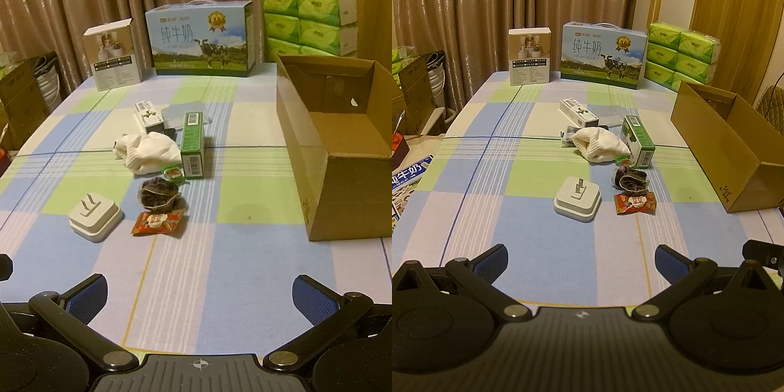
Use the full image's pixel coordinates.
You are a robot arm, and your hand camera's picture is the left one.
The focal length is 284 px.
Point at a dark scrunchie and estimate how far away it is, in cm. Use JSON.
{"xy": [159, 192], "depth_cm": 36.0}
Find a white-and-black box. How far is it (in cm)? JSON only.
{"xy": [148, 117], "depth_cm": 54.0}
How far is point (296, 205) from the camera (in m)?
0.375
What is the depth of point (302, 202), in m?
0.355
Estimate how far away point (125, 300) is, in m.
0.301
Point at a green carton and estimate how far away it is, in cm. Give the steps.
Position in the image: (192, 144)
Edge pixels: (180, 145), (203, 145)
Span in the image = 203 - 180 = 23 px
Real span ≈ 3.4 cm
Depth = focal length * real span / span in the image = 284 * 3.4 / 23 = 42.0 cm
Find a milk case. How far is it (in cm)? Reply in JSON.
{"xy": [201, 40], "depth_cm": 64.9}
